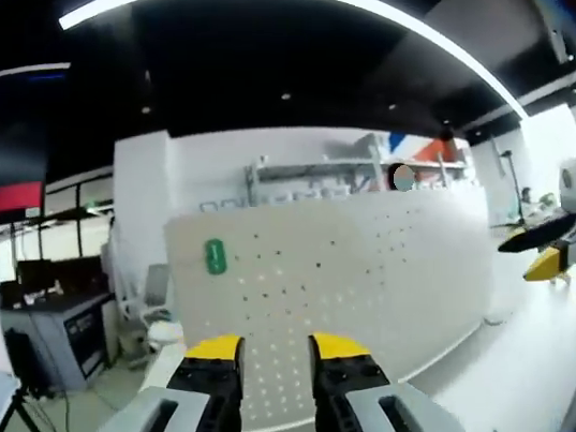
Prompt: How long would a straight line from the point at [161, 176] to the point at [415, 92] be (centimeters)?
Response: Approx. 346.8 cm

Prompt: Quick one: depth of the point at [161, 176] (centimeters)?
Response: Approx. 230.6 cm

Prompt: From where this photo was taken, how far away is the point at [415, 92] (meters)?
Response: Approx. 2.462 m

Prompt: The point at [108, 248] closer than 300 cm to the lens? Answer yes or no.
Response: Yes

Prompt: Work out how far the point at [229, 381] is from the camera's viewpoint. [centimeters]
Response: Approx. 6.5 cm

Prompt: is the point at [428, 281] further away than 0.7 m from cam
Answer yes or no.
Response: No

